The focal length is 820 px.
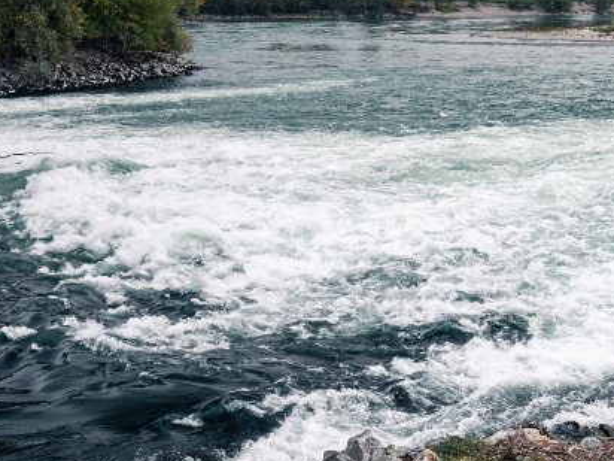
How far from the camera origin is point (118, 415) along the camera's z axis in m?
10.3

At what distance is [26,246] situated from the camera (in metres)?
17.4

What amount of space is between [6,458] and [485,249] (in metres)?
9.28

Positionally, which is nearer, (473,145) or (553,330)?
(553,330)

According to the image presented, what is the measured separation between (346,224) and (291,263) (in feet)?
8.52

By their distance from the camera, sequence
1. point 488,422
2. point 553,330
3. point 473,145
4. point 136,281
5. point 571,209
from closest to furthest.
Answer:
point 488,422 → point 553,330 → point 136,281 → point 571,209 → point 473,145

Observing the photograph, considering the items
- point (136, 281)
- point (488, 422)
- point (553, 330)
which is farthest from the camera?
point (136, 281)

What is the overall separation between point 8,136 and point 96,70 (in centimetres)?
2069

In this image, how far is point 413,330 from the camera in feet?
40.1

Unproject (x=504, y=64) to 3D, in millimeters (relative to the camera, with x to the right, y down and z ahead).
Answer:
(13614, -11357, 54548)

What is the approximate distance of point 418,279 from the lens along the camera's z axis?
1426cm

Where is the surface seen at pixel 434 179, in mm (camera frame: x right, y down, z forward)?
(3416, -1353, 21390)

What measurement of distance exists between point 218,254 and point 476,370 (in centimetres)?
661

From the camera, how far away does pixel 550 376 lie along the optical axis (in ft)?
35.2

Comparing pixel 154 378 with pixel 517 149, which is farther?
pixel 517 149

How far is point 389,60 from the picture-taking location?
193 feet

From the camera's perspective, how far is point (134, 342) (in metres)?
12.4

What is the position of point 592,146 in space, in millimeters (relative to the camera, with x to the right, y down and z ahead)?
(9129, -2663, 25181)

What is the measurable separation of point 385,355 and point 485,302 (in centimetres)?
242

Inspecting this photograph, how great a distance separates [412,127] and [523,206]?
11956 millimetres

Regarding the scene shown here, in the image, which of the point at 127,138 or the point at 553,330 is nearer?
the point at 553,330

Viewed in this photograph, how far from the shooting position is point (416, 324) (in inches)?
488

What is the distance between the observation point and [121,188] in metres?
21.3
